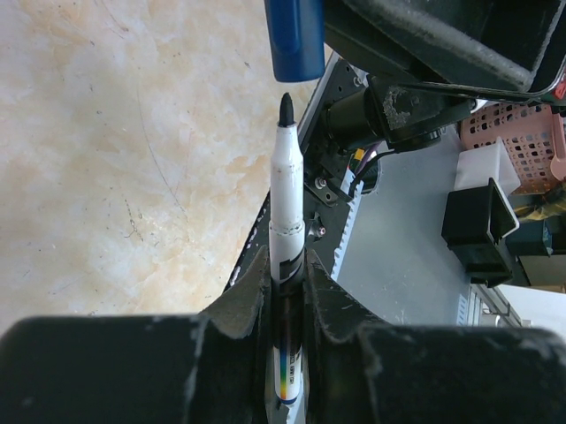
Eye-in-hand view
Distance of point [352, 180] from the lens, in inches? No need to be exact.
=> The camera is 17 in from point [352, 180].
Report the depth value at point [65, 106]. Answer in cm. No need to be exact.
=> Its depth is about 23 cm.
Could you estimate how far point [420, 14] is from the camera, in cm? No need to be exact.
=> About 7 cm from the camera.
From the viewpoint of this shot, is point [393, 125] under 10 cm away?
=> No
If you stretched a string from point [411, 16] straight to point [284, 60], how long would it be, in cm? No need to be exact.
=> I get 3 cm.
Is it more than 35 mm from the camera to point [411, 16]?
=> Yes
